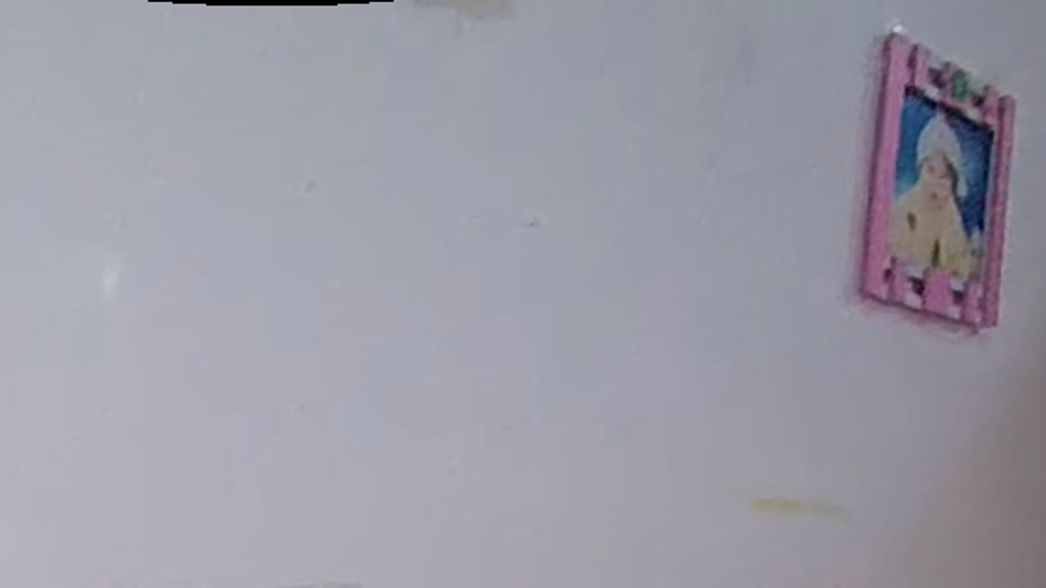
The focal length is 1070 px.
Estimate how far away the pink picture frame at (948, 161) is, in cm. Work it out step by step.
Opposite edges: (948, 60), (925, 314)
Physical span ≈ 35.6 cm
Span in the image = √((948 − 925)² + (314 − 60)²) = 255 px
Distance = focal length × physical span ÷ span in the image = 1070 × 35.6 ÷ 255 = 149.4 cm
